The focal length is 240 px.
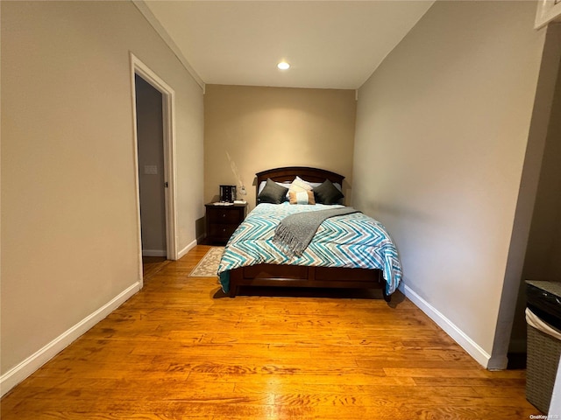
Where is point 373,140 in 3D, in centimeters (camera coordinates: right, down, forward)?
(128, -95, 322)

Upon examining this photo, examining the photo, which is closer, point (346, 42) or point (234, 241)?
point (234, 241)

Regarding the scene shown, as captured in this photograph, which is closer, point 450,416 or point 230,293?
point 450,416

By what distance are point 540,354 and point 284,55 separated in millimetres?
3398

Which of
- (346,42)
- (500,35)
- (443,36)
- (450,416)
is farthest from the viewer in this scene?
(346,42)

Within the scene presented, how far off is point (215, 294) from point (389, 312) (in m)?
1.54

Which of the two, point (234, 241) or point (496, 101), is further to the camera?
point (234, 241)

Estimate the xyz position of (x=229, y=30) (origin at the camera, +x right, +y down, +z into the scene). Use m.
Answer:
(-0.53, -1.86, 2.44)

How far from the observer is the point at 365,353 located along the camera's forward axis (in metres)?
1.47

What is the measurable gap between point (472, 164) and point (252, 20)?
2.29 metres

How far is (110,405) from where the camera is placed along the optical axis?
109 cm

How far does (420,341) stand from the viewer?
5.26 feet

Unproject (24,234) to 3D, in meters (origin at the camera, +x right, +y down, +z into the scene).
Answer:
(-1.29, 0.12, 1.18)

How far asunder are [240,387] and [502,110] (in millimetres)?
2062

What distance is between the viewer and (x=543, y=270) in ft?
4.58

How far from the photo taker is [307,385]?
1.22m

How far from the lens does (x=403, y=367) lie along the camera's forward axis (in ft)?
4.51

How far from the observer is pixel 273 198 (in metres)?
3.83

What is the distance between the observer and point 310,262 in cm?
209

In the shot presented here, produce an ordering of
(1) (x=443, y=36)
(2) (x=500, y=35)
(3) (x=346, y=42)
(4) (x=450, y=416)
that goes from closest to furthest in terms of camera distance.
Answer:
(4) (x=450, y=416)
(2) (x=500, y=35)
(1) (x=443, y=36)
(3) (x=346, y=42)

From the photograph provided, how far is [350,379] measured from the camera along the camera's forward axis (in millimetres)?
1273

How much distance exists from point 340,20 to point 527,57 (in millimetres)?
1633

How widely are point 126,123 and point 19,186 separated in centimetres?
99
